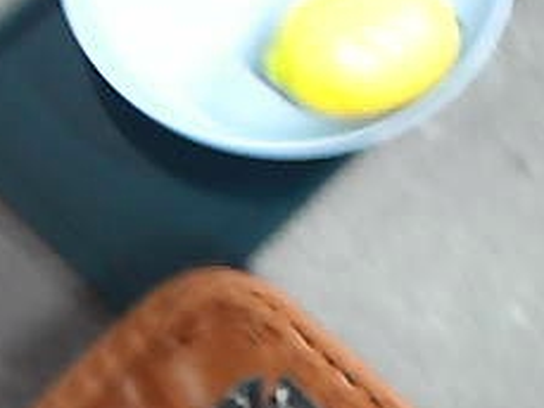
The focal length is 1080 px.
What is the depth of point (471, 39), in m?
0.47
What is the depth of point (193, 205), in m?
0.47
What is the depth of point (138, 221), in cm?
46.7
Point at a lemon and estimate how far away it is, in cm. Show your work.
Position in the image: (357, 48)
Endpoints: (265, 73), (456, 25)
Span in the image = √((456 - 265)² + (73 - 25)²) = 197 px
True span ≈ 8.2 cm
Depth = focal length · true span / span in the image = 1080 · 8.2 / 197 = 45.0 cm
